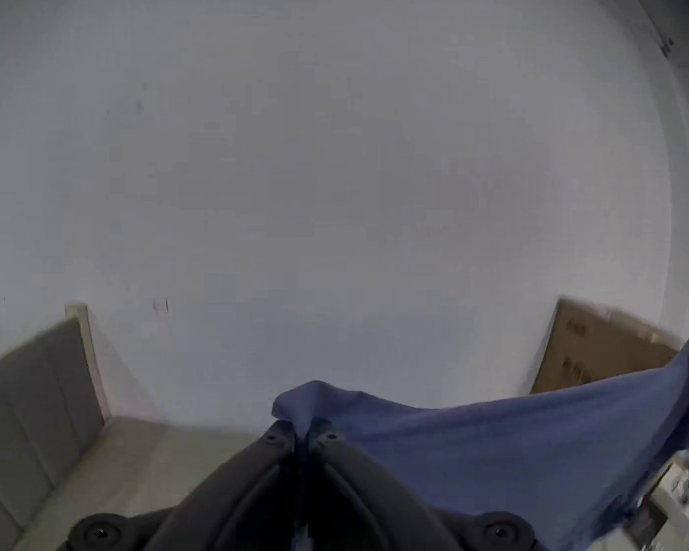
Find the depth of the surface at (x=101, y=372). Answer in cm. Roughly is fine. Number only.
60
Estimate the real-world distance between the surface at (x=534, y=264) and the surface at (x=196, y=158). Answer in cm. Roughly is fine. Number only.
99
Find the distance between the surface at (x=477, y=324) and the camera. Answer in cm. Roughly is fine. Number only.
77
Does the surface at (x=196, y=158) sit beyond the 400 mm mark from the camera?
Yes.
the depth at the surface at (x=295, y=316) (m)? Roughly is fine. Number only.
0.68
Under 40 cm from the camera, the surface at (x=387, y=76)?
No.
